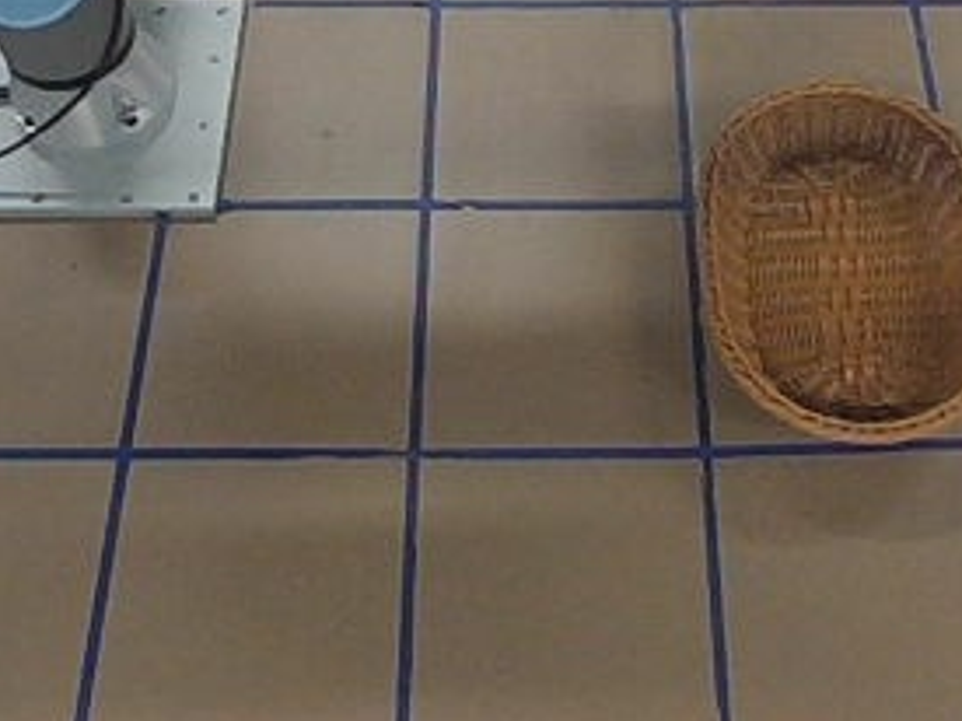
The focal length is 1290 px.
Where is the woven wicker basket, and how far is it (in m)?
(858, 236), 1.142 m
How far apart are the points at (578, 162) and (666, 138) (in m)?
0.087
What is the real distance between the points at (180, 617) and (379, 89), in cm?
52.5
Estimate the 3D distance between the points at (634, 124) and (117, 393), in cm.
52.5
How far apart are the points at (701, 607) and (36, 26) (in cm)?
70.6
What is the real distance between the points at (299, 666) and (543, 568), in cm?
20.0
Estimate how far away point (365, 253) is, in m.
1.155
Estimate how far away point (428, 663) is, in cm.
98.1
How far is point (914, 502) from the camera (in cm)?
103.9
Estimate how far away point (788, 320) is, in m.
1.110
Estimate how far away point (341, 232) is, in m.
1.170
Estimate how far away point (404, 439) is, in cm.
106.9
